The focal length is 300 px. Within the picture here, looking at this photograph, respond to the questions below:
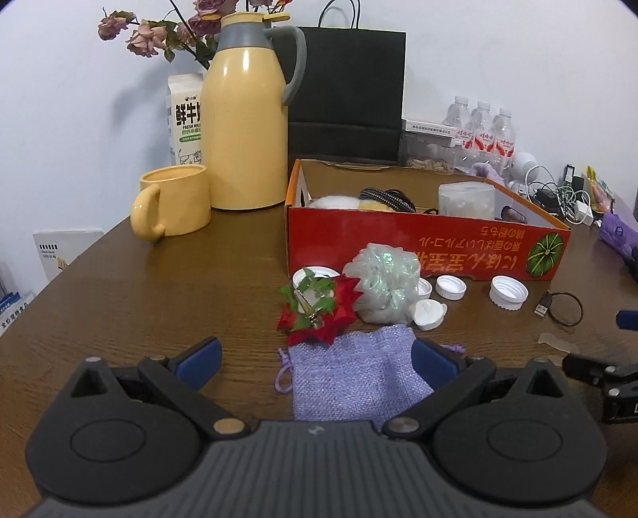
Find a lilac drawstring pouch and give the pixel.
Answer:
(355,375)

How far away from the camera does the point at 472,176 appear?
442 mm

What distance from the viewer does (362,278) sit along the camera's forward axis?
0.205 meters

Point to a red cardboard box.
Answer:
[423, 249]

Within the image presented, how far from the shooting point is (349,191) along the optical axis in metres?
0.458

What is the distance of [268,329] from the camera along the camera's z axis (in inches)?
8.49

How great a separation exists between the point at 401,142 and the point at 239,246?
38.5 centimetres

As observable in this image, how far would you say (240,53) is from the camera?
330 mm

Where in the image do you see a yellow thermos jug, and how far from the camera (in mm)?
[247,120], 368 mm

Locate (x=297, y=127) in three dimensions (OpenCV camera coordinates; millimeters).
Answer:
(-36, -260, 516)

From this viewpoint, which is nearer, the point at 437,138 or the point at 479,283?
the point at 479,283

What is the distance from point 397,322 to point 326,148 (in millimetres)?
419

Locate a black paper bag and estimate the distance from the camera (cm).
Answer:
[351, 92], 47.9 cm

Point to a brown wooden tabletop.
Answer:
(160, 303)

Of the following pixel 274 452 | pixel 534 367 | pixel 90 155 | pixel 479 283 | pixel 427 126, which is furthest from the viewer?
pixel 90 155

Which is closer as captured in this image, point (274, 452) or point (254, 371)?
point (274, 452)

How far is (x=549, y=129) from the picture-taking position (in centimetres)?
55.8

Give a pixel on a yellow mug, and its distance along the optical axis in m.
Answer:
(176, 201), 0.332 m

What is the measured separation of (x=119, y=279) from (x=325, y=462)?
11.90 inches

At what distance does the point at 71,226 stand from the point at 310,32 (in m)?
0.919

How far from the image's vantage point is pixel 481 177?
471 mm

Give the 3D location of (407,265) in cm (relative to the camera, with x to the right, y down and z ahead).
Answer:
(6.6, 0.0, 21.2)

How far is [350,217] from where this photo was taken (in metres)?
0.241
